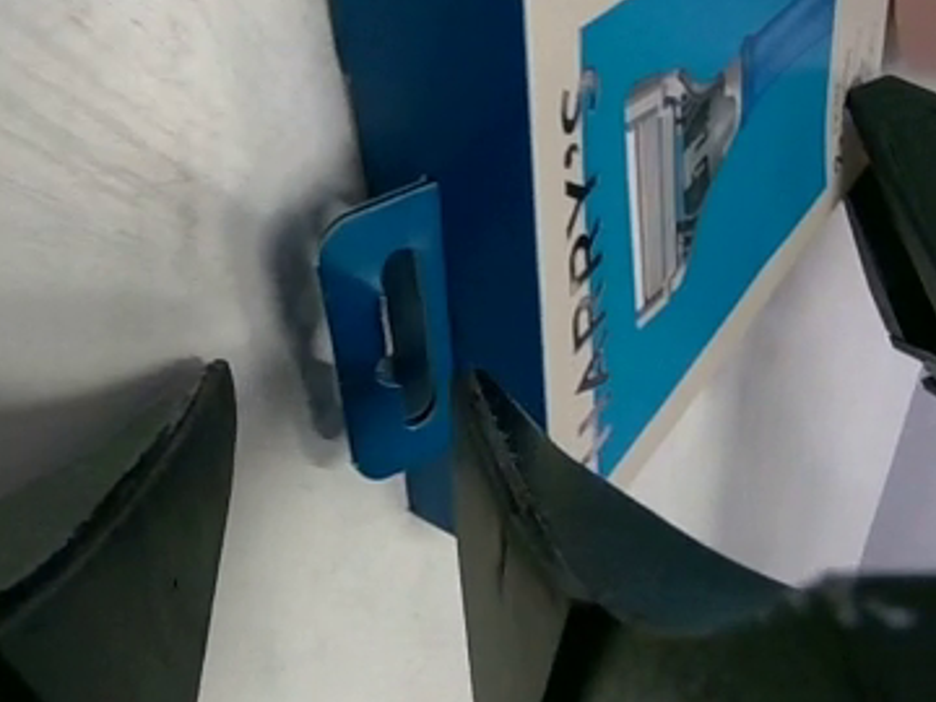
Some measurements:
Question: do i go right to grab the central blue pack at [601, 61]? Reply YES or NO.
Answer: YES.

Question: How far is it, along the gripper's heading, from the fingertips to the central blue pack at [601, 61] in m?
Answer: Moving straight along its axis, the tool tip reaches the level of the central blue pack at [601, 61] after 0.04 meters.

